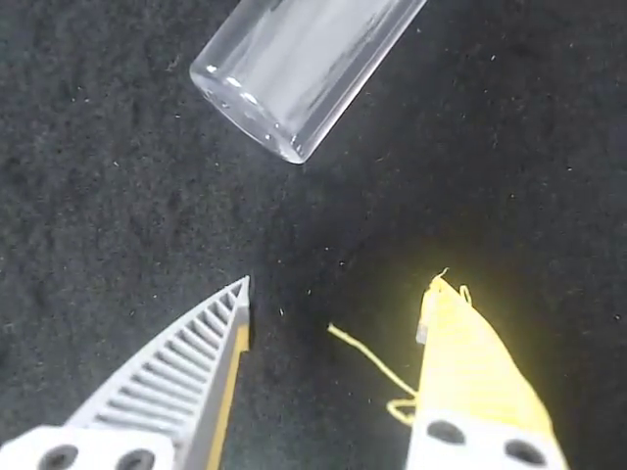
[INFO] the surface at <361, 70> or the surface at <198, 153> nearer camera: The surface at <361, 70>.
[INFO] the surface at <470, 89> or the uncapped bottle at <295, 69> nearer camera: The uncapped bottle at <295, 69>.
[INFO] the surface at <470, 89> → the uncapped bottle at <295, 69> length: 0.071 m.
